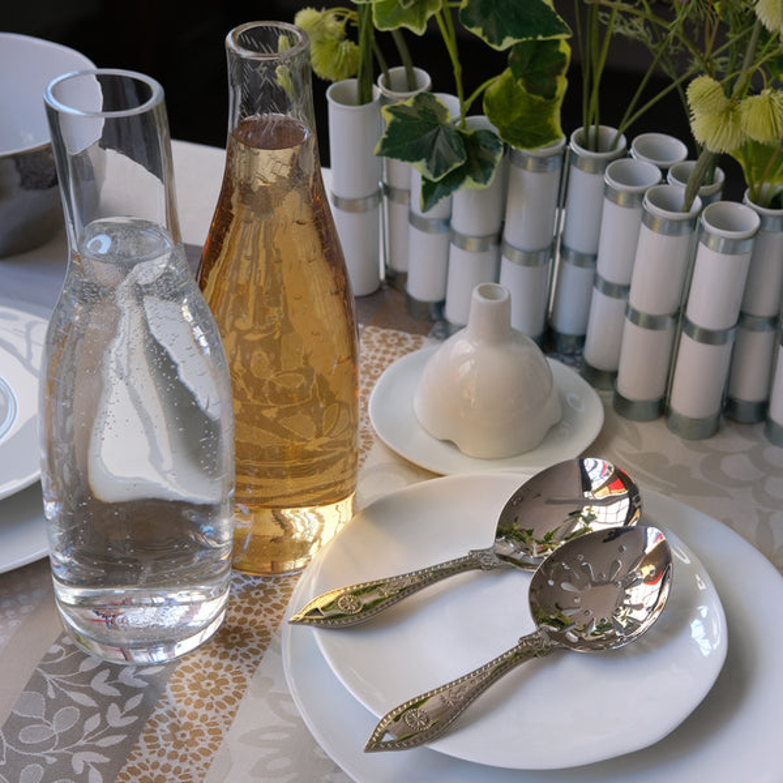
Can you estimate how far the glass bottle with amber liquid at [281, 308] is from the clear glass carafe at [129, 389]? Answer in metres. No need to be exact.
0.10
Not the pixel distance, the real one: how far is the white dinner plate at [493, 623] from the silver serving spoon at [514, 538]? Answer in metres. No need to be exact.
0.05
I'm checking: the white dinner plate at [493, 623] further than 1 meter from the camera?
Nope
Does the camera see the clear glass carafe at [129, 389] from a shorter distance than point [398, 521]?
Yep
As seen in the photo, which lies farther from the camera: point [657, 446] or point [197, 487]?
point [657, 446]
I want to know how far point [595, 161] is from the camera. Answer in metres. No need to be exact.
0.96
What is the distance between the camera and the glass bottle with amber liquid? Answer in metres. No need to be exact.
0.81
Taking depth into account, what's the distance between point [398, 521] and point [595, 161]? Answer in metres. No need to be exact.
0.25
